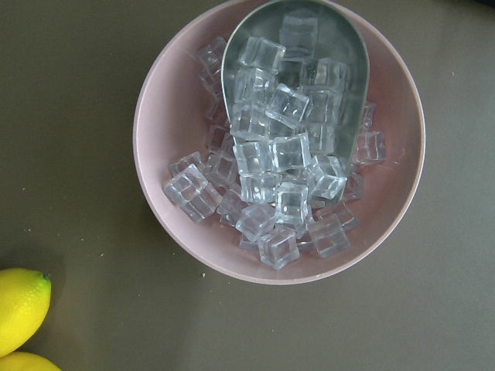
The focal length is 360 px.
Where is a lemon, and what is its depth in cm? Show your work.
Location: (25, 287)
Edge pixels: (25, 269), (25, 342)
Apparent span = 342 − 269 = 73 px
True span ≈ 6.0 cm
Depth = focal length × true span ÷ apparent span = 360 × 6.0 ÷ 73 = 29.6 cm
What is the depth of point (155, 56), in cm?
33.9
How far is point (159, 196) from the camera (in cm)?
25.9
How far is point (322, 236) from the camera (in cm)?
26.4
